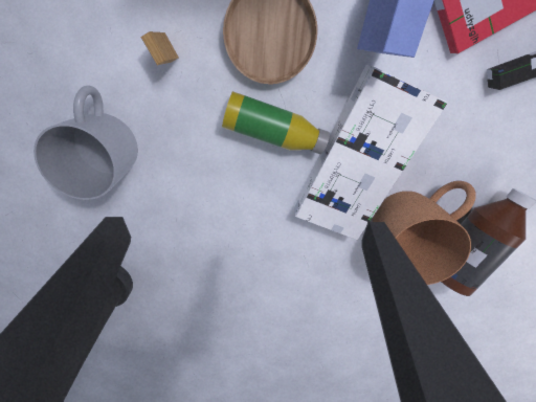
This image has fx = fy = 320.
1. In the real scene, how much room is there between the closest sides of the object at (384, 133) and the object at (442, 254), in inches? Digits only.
0.5
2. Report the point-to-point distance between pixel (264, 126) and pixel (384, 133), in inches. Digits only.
5.6
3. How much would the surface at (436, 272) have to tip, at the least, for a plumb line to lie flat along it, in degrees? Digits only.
1
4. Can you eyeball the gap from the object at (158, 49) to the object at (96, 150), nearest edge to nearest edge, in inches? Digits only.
3.3
